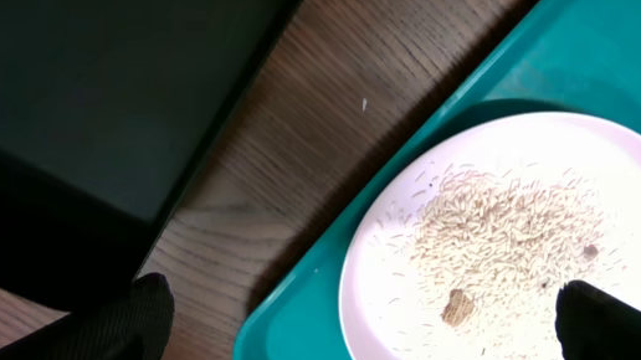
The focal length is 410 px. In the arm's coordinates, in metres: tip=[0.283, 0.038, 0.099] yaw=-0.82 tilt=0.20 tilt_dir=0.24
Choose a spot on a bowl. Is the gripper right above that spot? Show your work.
Bowl: pixel (568, 140)
Spot straight below the gripper: (343, 160)
Error right in the picture ≈ 0.108 m
Error up in the picture ≈ 0.012 m
Picture right, in the arm's axes = (cos(yaw), sin(yaw)) = (cos(-0.82), sin(-0.82)) = (0.682, -0.731)
Picture up, in the arm's axes = (-sin(yaw), cos(yaw)) = (0.731, 0.682)
Move = error right * picture right + error up * picture up = 0.108 * (0.682, -0.731) + 0.012 * (0.731, 0.682) = (0.082, -0.071) m
Target = tip + move = (0.283, 0.038) + (0.082, -0.071) = (0.365, -0.033) m
Distance to move = sqrt(0.082^2 + (-0.071)^2) = 0.108 m
Lined up (within 0.02 m)? 0.108 >= 0.02, so no
